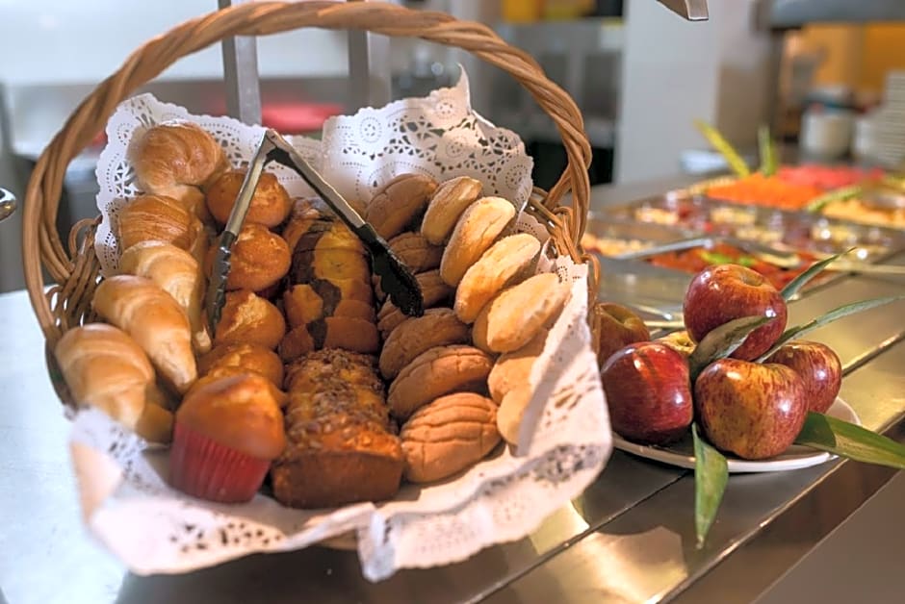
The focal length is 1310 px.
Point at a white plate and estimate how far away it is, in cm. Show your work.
Position in the image: (736, 464)
Edges: (618, 448), (859, 425)
Apparent span = sqrt((859 - 618)^2 + (448 - 425)^2) = 242 px
Physical span: about 18.1 cm
Distance = focal length * physical span / apparent span = 1310 * 18.1 / 242 = 98.0 cm
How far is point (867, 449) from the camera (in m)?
0.96
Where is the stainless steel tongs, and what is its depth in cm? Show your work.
Position in the image: (338, 204)
Edges: (236, 204), (419, 287)
Apparent span = sqrt((419 - 236)^2 + (287 - 204)^2) = 201 px
Physical span: about 15.3 cm
Distance = focal length * physical span / apparent span = 1310 * 15.3 / 201 = 99.7 cm
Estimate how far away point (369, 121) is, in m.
1.15
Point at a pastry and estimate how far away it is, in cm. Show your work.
Position in the image: (337, 435)
Edges: (335, 504), (337, 350)
Apparent span = sqrt((337 - 335)^2 + (504 - 350)^2) = 154 px
Physical span: about 10.2 cm
Distance = focal length * physical span / apparent span = 1310 * 10.2 / 154 = 86.8 cm
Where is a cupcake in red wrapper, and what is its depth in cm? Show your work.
Position in the image: (226, 438)
Edges: (198, 497), (256, 374)
Apparent span = sqrt((256 - 198)^2 + (497 - 374)^2) = 136 px
Physical span: about 8.7 cm
Distance = focal length * physical span / apparent span = 1310 * 8.7 / 136 = 83.8 cm
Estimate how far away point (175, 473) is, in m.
0.84
